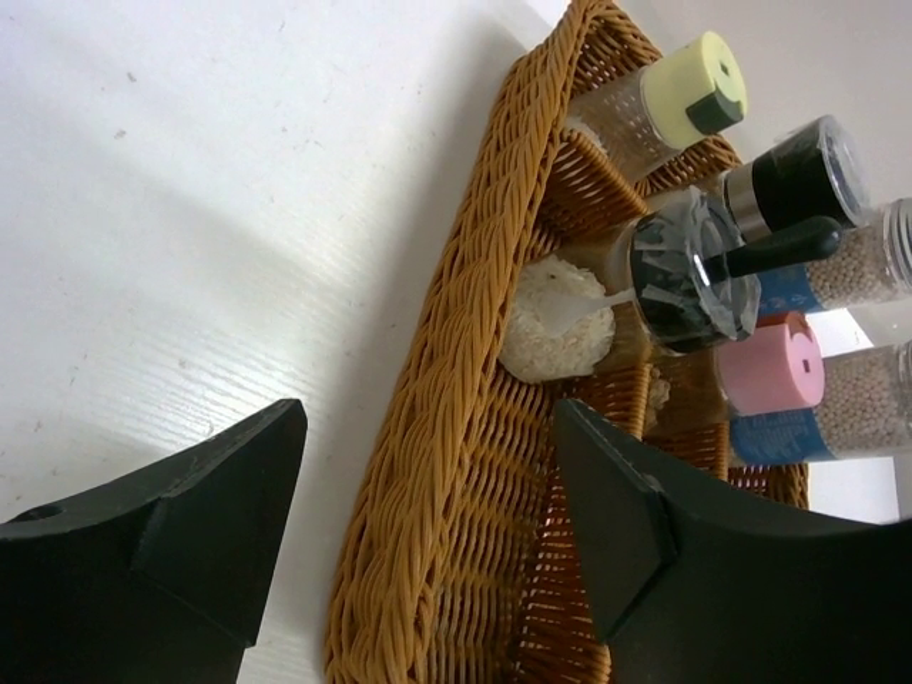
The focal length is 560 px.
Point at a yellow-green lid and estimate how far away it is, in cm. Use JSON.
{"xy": [694, 93], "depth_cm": 26.5}
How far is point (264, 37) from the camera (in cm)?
24.6
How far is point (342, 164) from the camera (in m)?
0.259
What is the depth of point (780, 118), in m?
0.543
